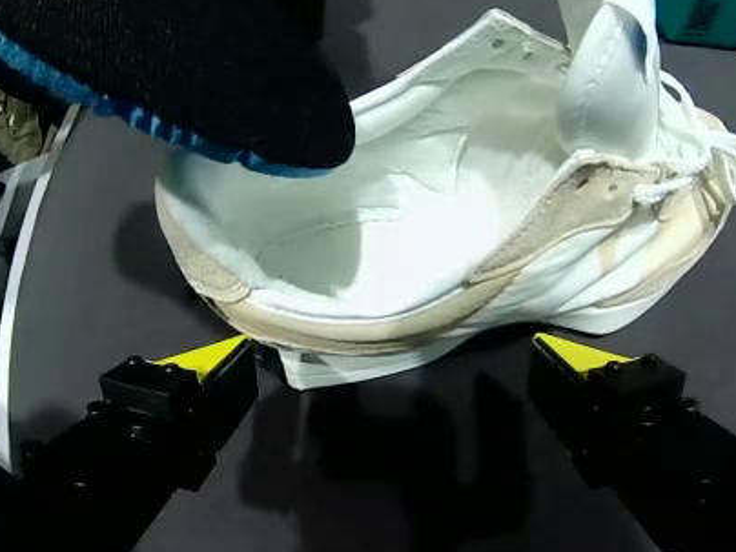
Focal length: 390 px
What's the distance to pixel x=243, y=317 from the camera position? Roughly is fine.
Around 11 centimetres.

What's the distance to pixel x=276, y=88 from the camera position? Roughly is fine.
Around 8 centimetres.

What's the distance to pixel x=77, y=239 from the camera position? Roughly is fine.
Around 24 centimetres.

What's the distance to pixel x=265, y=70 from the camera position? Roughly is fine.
Around 8 centimetres.

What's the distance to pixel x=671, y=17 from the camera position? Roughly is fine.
Around 22 centimetres.

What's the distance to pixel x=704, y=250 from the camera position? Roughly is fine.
Around 14 centimetres.

